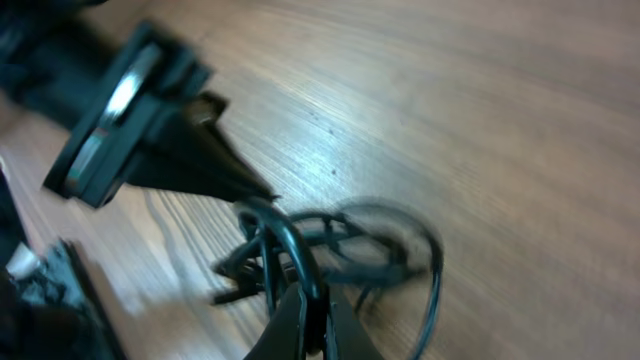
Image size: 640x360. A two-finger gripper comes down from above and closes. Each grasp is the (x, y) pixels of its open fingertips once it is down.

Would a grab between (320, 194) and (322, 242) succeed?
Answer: Yes

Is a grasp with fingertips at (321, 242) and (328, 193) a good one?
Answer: Yes

